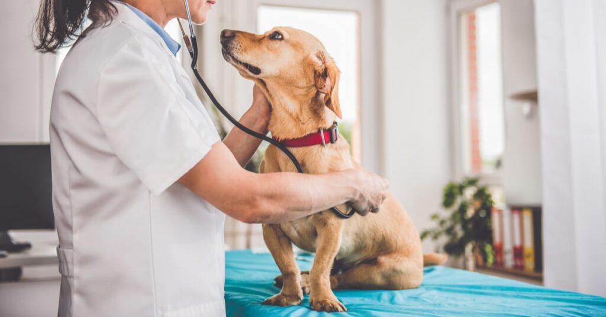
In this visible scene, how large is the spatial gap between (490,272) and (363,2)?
203cm

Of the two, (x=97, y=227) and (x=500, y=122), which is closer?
(x=97, y=227)

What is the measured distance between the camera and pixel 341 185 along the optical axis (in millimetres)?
925

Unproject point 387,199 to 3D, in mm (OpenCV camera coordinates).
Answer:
(211, 101, 1242)

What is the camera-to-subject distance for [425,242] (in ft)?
11.6

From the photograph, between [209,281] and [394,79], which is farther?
[394,79]

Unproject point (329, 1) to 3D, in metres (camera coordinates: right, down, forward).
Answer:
(0.19, -1.11, 3.51)

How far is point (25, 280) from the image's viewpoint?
2.39 meters

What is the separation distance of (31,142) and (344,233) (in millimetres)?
2463

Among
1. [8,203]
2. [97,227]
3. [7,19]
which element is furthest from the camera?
[7,19]

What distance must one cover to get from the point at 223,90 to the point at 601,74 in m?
2.13

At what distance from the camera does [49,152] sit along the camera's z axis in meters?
2.47

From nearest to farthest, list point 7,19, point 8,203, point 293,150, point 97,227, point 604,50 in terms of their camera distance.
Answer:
point 97,227
point 293,150
point 604,50
point 8,203
point 7,19

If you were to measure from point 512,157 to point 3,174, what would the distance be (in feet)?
9.00

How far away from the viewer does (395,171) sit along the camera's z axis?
11.5ft

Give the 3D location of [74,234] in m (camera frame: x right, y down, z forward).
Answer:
(-0.38, 0.13, 0.83)

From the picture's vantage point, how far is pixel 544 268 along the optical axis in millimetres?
1861

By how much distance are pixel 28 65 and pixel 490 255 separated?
115 inches

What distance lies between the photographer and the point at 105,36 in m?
0.82

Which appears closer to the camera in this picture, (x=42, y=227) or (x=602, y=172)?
(x=602, y=172)

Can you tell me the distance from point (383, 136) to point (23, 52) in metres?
2.34

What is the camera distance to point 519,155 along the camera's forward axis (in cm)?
292

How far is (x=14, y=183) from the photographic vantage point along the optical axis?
2416mm
